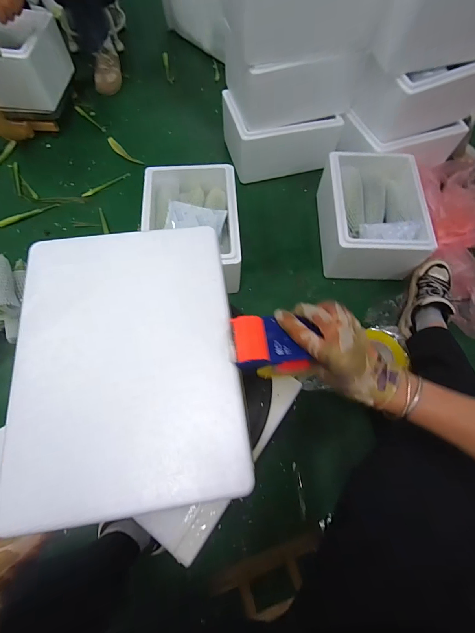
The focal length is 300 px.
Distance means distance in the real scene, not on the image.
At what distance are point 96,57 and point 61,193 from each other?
632 millimetres

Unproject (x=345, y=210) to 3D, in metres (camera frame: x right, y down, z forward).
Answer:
(0.294, -0.290, 0.832)

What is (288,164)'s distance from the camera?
1.085 metres

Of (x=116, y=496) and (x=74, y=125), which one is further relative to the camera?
(x=74, y=125)

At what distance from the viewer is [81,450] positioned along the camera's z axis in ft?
1.091

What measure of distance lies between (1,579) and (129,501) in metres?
0.164

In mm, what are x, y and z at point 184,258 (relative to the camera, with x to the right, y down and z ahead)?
(-71, -78, 408)

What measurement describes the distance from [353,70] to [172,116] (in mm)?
727

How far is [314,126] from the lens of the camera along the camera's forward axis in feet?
3.252

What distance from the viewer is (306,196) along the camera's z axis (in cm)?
107.4

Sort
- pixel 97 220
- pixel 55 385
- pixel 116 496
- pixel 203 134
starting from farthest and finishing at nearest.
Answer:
pixel 203 134, pixel 97 220, pixel 55 385, pixel 116 496

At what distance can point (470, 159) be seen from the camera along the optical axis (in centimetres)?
106.1

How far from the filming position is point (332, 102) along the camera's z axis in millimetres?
928

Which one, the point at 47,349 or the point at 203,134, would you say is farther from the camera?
the point at 203,134

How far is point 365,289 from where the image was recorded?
93.4cm

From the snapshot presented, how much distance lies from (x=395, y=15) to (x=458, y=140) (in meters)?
0.466

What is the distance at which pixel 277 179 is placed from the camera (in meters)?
1.131

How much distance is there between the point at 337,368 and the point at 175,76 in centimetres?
155.2

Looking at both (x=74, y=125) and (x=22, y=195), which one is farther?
(x=74, y=125)

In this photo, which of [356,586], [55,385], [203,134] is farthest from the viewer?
[203,134]

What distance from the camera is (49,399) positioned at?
0.347 metres

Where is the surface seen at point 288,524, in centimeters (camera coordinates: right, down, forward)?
(11.6, 46.9, 68.7)

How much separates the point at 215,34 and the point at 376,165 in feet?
3.167
